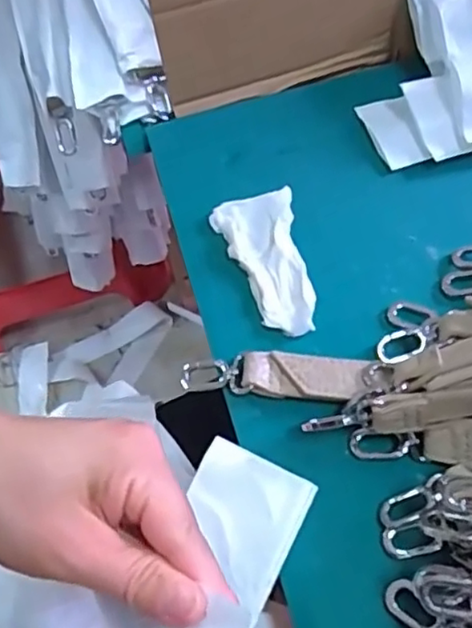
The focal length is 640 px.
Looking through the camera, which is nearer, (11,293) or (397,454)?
(397,454)

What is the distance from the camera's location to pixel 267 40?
428 millimetres

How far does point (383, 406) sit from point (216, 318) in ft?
0.383

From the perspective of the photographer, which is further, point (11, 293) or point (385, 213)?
point (11, 293)

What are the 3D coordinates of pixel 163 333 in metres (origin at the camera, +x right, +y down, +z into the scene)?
(-0.132, 0.036, 1.179)

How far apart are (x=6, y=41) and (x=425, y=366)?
46.4 cm

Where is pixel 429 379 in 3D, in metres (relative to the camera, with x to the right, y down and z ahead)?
(0.091, 0.031, 0.298)

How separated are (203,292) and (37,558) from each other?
0.192 metres

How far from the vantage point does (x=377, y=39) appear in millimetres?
448

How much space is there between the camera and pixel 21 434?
9.40 inches

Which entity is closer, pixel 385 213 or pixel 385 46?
pixel 385 213

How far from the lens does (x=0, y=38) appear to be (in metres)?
0.562

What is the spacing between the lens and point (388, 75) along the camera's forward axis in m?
0.445

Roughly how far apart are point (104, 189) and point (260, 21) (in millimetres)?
226

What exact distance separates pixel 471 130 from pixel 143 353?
877 millimetres

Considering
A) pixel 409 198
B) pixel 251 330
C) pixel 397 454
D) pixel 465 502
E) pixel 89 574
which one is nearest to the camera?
pixel 89 574

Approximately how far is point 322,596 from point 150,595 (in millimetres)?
111

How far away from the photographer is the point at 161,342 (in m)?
1.182

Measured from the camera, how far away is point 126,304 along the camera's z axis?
1.205m

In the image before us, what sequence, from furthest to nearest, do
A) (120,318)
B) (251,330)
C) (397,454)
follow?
(120,318) → (251,330) → (397,454)

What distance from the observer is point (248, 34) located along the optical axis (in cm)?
42.0

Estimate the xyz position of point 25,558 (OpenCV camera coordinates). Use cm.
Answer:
(-7.5, 8.7, 23.1)

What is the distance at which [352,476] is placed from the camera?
32.7 centimetres
